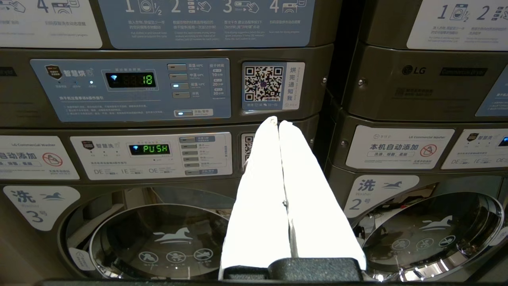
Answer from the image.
Does the QR label located at 263,76 measure wider than 10 cm across? Reply YES or NO. NO
What is the distance between the display located at 120,80 and the QR label located at 263,76, measured point to point in cm? ~21.4 cm
At what distance from the camera does the QR label located at 263,76 appear in cm? ~41.2 cm
